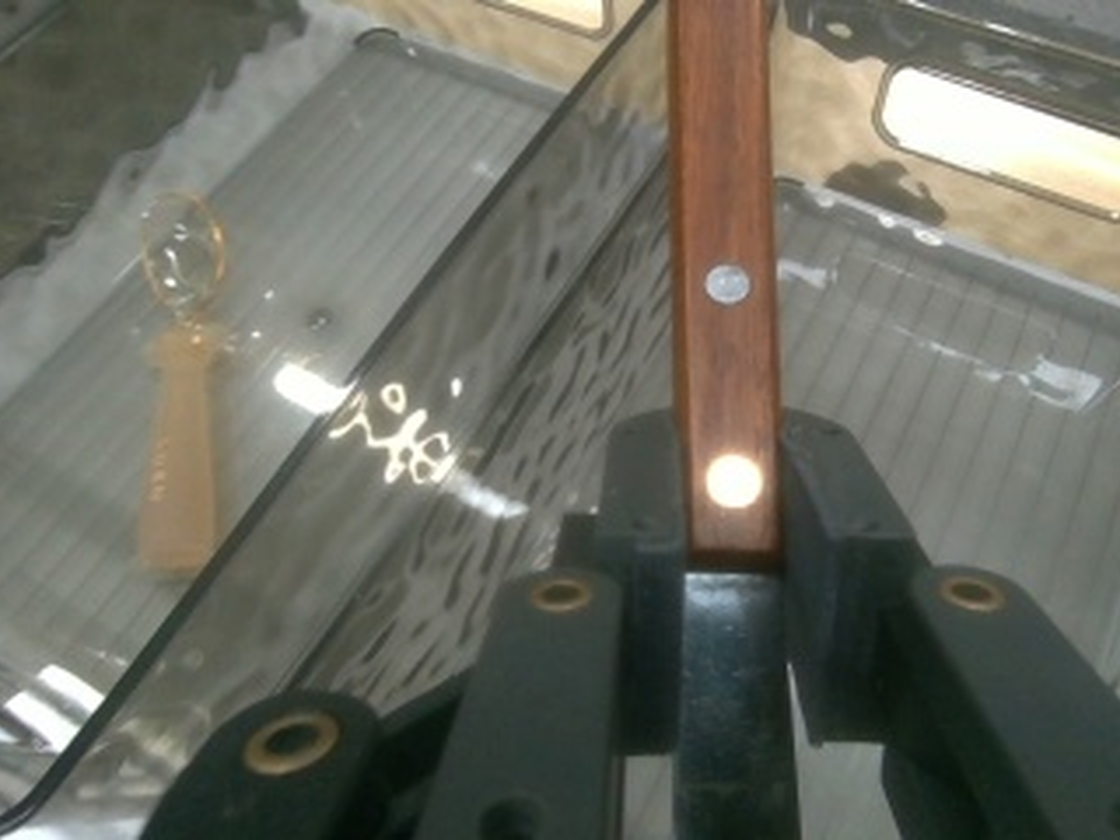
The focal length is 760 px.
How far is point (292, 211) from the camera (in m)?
0.273
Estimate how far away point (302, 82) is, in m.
0.299
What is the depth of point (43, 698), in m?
0.203
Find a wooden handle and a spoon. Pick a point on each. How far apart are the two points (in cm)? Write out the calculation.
Wooden handle: at (176, 523), depth ~ 22.1 cm
Spoon: at (180, 229), depth ~ 26.3 cm
Offset in the image plane ~ 10.0 cm
Depth offset = 26.3 - 22.1 = 4.2 cm
Straight-line distance = sqrt(offset in the image plane**2 + depth offset**2) = sqrt(10.0**2 + 4.2**2) = 10.8 cm
